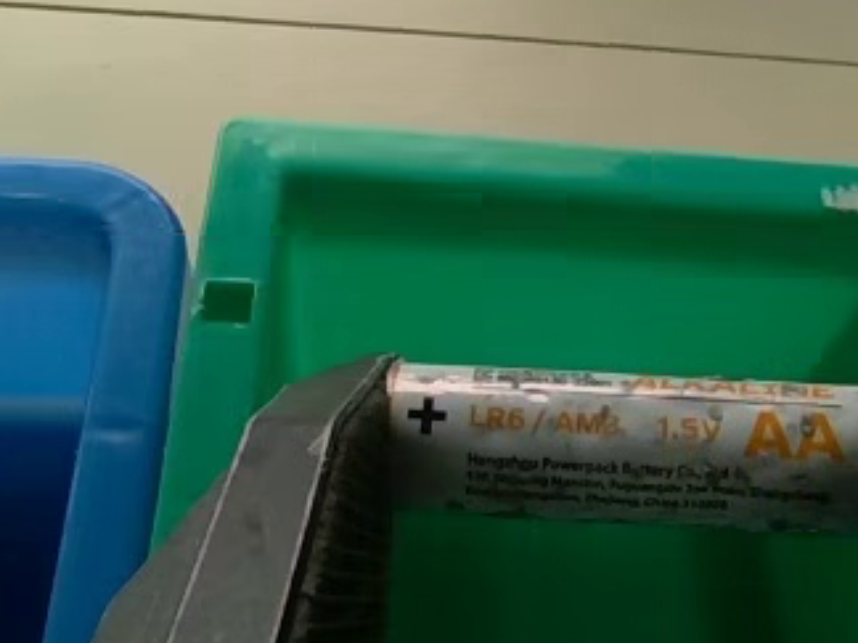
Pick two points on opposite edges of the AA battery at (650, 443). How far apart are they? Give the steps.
True span ≈ 1.3 cm
Edge pixels: (647, 520), (654, 377)
Span in the image = √((654 - 647)² + (520 - 377)²) = 143 px
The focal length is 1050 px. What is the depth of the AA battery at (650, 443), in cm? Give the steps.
Distance from the camera = focal length × true span / span in the image = 1050 × 1.3 / 143 = 9.5 cm
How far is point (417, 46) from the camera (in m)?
0.29
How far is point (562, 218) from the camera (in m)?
0.16
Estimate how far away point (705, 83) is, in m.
0.30
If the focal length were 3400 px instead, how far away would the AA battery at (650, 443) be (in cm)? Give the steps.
Distance from the camera = focal length × true span / span in the image = 3400 × 1.3 / 143 = 30.9 cm
